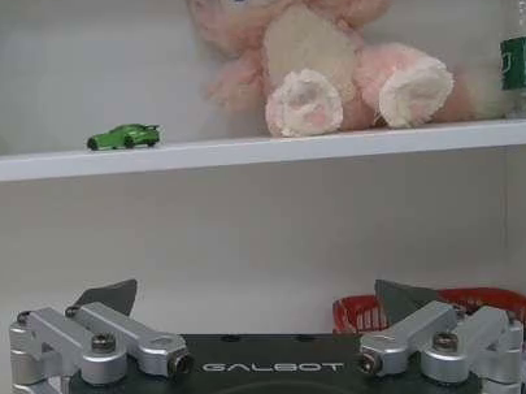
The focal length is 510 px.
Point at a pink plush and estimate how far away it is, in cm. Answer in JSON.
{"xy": [264, 1], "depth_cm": 56.9}
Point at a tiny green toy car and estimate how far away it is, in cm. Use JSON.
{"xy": [129, 135], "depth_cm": 50.9}
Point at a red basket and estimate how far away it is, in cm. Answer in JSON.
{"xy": [360, 314], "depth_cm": 69.2}
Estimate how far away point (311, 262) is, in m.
0.703
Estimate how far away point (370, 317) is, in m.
0.695
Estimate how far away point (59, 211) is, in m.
0.701
